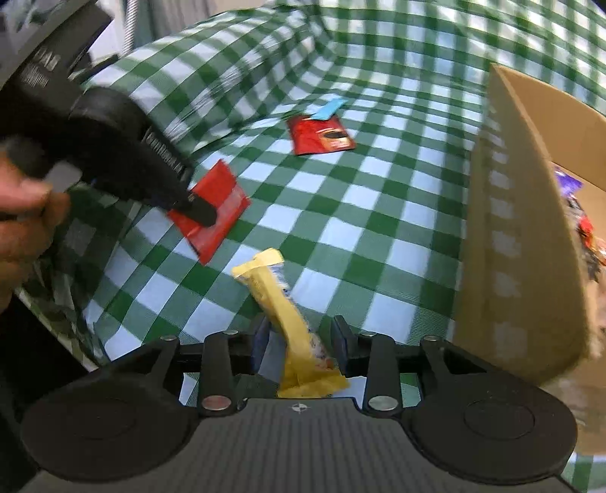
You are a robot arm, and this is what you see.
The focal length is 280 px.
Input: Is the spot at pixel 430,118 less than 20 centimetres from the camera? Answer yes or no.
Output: no
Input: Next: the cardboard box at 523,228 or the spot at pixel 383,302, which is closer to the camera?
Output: the cardboard box at 523,228
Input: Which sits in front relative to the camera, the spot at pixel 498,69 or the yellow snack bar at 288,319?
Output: the yellow snack bar at 288,319
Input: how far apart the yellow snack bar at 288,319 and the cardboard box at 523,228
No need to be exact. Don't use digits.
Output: thirteen centimetres
